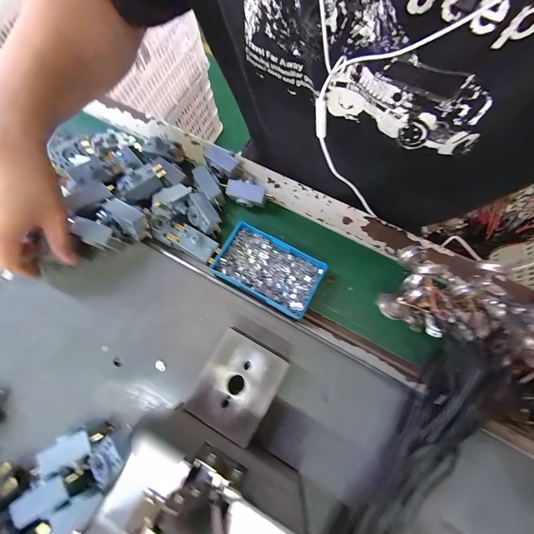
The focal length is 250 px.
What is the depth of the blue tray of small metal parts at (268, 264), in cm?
29.7
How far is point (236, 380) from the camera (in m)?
0.225
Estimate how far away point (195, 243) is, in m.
0.292
